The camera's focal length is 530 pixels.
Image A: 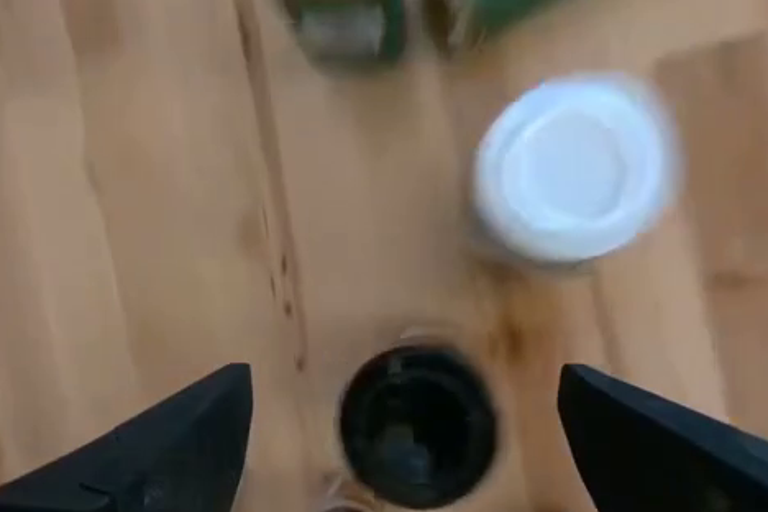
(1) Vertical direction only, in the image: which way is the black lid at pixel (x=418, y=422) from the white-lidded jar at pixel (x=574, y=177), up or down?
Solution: Down
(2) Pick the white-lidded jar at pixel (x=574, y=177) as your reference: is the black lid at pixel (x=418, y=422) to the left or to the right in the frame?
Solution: Left
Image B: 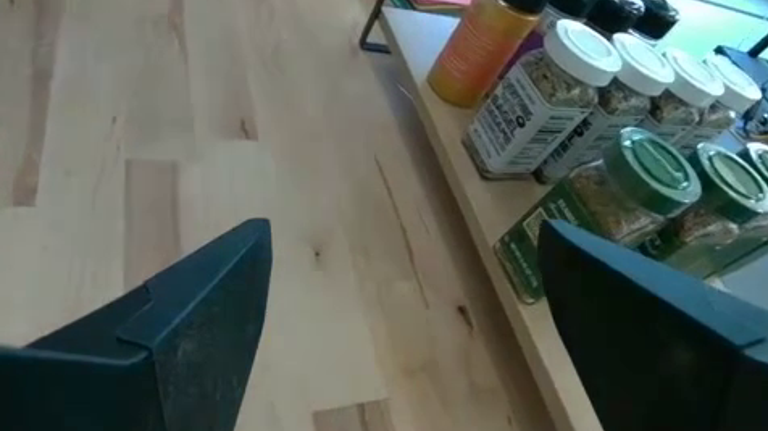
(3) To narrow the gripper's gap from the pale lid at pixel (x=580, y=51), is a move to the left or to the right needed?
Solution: Right
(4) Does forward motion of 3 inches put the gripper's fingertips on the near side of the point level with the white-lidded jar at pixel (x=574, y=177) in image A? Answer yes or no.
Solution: No
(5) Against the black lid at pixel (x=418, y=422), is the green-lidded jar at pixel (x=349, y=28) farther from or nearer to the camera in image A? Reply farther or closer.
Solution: Farther
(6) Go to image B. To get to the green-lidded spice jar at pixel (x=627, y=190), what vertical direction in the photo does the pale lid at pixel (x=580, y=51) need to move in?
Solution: Down
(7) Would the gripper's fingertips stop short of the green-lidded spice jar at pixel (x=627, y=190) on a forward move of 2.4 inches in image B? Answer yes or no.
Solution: Yes
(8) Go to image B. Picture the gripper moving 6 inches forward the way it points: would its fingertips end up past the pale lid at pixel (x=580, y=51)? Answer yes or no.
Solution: No
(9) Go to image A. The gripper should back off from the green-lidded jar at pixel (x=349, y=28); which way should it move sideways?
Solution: Right
